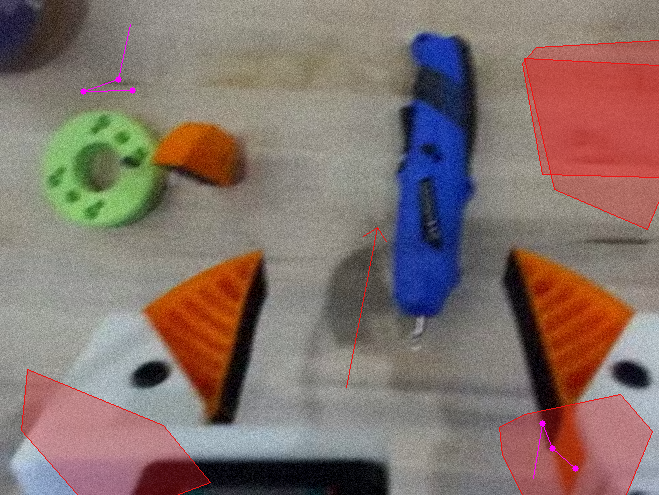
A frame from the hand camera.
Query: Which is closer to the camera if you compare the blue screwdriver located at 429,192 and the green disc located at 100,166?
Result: Pretty sure it's the blue screwdriver.
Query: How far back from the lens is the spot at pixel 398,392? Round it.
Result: The depth is 38 centimetres.
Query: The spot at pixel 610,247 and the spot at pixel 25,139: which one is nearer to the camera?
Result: It looks like the spot at pixel 610,247 is nearer.
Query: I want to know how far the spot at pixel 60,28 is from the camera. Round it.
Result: The camera is 43 centimetres from the spot at pixel 60,28.
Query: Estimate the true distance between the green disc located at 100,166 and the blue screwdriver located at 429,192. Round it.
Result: 26 centimetres or so.
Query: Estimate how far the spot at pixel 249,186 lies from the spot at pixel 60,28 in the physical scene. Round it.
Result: I'd say 20 centimetres.
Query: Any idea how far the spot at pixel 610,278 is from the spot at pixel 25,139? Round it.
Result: Approximately 47 centimetres.
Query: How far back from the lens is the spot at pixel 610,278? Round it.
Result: It's roughly 36 centimetres from the lens.
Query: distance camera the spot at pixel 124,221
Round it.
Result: The spot at pixel 124,221 sits about 40 centimetres away.
